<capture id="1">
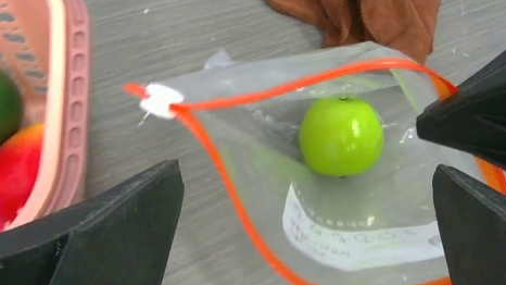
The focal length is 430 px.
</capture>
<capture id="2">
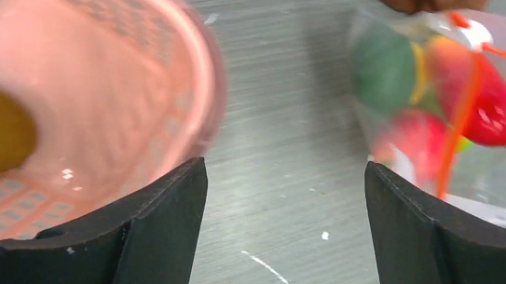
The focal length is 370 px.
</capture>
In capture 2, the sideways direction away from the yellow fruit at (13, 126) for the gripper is right.
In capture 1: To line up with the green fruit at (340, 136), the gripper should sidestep right.
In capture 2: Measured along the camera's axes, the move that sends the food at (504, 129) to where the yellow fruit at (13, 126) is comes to 16 in to the left, 0 in up and 0 in back.
